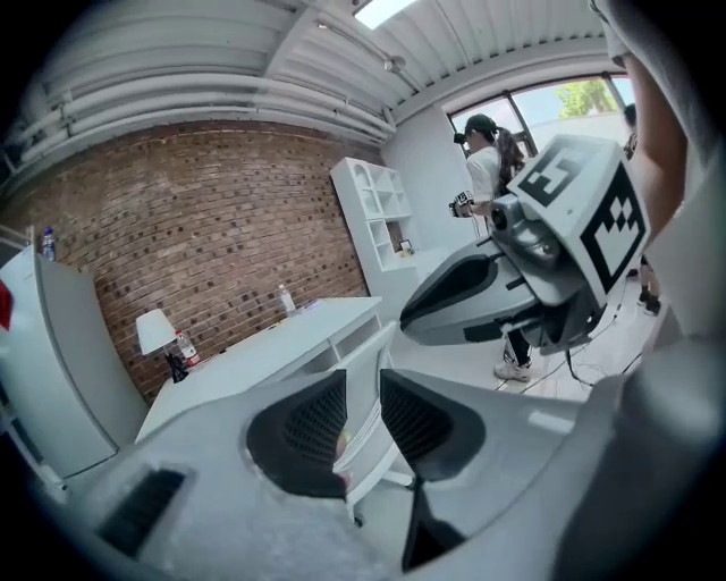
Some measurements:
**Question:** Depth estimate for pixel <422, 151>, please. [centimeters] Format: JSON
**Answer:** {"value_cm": 196.5}

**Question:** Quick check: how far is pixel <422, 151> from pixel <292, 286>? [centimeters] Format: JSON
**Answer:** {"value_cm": 244.8}

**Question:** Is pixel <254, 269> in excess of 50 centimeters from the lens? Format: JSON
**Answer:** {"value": true}

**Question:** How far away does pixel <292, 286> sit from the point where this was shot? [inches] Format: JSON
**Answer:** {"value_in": 52.2}

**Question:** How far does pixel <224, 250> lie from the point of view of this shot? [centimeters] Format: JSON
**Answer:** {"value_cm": 98.2}

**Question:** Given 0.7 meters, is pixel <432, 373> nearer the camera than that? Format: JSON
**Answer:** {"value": false}

